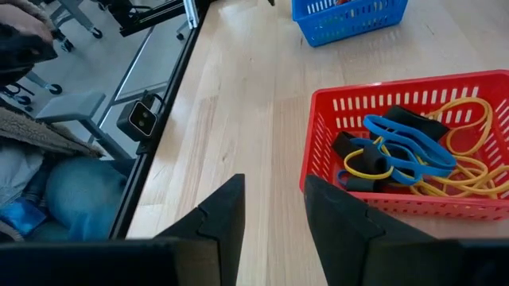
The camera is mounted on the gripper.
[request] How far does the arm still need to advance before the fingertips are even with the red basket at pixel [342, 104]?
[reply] 16.0 cm
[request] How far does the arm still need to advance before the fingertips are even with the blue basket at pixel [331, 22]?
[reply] 29.3 cm
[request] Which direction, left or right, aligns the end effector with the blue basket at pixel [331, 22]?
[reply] Right
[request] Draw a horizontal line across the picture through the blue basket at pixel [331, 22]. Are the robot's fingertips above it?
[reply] No
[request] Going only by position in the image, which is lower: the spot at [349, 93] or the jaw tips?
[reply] The jaw tips
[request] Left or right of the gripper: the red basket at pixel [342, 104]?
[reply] Right
